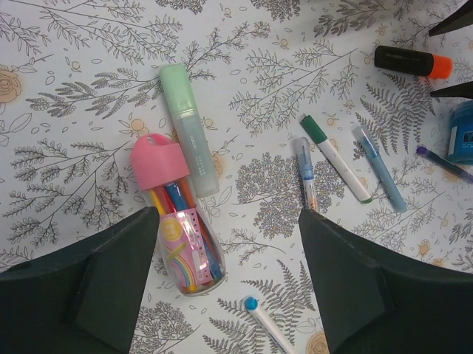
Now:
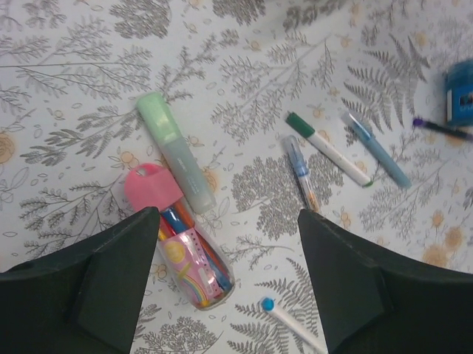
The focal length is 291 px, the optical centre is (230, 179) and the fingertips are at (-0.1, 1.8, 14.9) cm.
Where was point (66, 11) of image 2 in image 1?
out of view
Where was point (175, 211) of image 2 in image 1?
[179, 187]
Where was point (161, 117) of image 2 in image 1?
[181, 91]
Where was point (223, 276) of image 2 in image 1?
[215, 264]
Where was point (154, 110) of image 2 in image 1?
[175, 83]
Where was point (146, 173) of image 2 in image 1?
[156, 143]
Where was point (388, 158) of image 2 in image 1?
[389, 179]
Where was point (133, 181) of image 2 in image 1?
[140, 148]
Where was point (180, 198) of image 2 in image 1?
[186, 176]
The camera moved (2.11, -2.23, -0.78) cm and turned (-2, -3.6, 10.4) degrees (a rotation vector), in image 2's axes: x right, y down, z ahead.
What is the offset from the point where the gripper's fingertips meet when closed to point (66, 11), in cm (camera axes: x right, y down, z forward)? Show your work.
In image 1: out of view, so can't triangulate
Depth ≈ 25.0 cm
Right of the camera ≈ -14.3 cm
Down from the camera ≈ -14.7 cm
Offset = (right, down, depth) - fingertips = (-14.3, -14.7, 25.0) - (-0.1, 1.8, 14.9) = (-14.2, -16.5, 10.1) cm
Would the fingertips close on that exact spot? no
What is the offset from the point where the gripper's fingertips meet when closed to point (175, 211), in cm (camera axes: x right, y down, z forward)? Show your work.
In image 1: (179, 187)
Lens distortion: small
Without the rotation = (179, 187) rotated by (2, 3.6, -10.4) degrees = (199, 184)
Disparity in y = 184 - 211 = -27 px
Pixels from centre = 184 - 179 = 5 px
Depth = (focal length * move down - pixels from centre * move ahead) / disparity = (291 * (-2.23) - 5 * (-0.78)) / (-27) = (-648.93 - (-3.9)) / (-27) = -645.03 / (-27) = 23.9 cm
Right of the camera = (x - centre x) * depth / focal length = (175 - 230) * 23.9 / 291 = -4.5 cm
Down from the camera = (y - centre y) * depth / focal length = (211 - 179) * 23.9 / 291 = 2.6 cm
Offset = (right, down, depth) - fingertips = (-4.5, 2.6, 23.9) - (-0.1, 1.8, 14.9) = (-4.4, 0.8, 9.0) cm
Would the fingertips close on that exact spot? no
